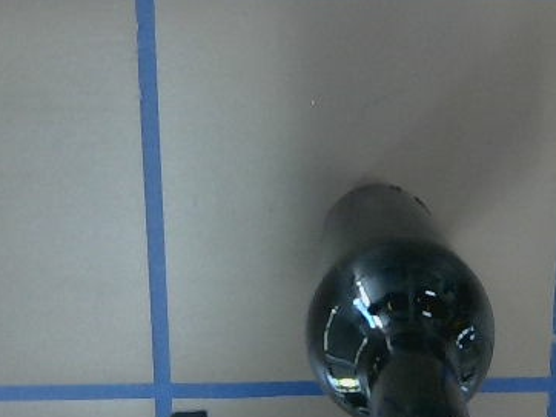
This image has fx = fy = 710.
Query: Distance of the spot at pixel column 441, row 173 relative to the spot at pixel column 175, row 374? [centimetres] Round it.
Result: Around 20 cm.
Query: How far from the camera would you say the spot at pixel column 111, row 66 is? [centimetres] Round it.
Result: Around 41 cm.
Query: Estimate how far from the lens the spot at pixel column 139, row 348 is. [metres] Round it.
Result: Around 0.44 m.
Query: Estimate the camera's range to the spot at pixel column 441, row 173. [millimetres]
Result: Around 405 mm.
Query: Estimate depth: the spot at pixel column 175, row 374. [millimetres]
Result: Around 447 mm.
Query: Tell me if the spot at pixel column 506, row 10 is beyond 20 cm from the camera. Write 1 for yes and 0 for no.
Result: 1
